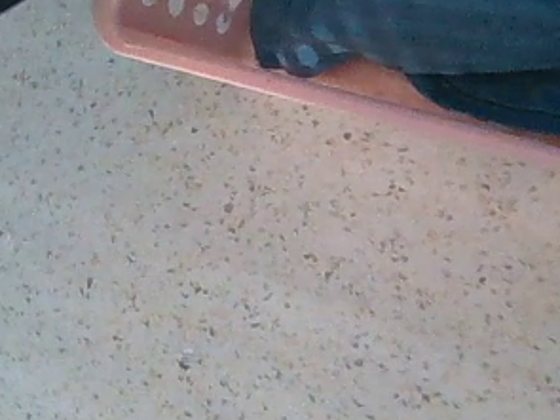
Input: Measure pixel (95, 187) to pixel (437, 270), straight line.
[A] 27.6 centimeters [B] 17.0 centimeters
Output: B
Input: Estimate the distance from the camera to pixel (19, 280).
[A] 60.4 centimeters [B] 38.3 centimeters [C] 24.3 centimeters [D] 15.4 centimeters
Output: B
Input: How far does the camera sit from pixel (418, 185)?
[A] 48.5 centimeters [B] 28.5 centimeters
Output: B
Input: Based on this photo, what's the distance between pixel (19, 280) and pixel (359, 348)?
[A] 18.5 centimeters [B] 31.2 centimeters
Output: A
Input: What's the depth of pixel (95, 187) in this frame?
[A] 8.6 centimeters [B] 36.0 centimeters [C] 13.8 centimeters [D] 22.3 centimeters
Output: B
Input: From pixel (14, 147), how far is pixel (92, 86)?
[A] 2.9 centimeters [B] 24.3 centimeters [C] 5.8 centimeters [D] 11.9 centimeters
Output: C
Input: Pixel (359, 348) is less than 10 centimeters from camera, true?
[A] No [B] Yes
Output: A
Input: please estimate depth for pixel (14, 147)
[A] 106.4 centimeters [B] 176.6 centimeters [C] 38.6 centimeters [D] 64.0 centimeters
Output: C
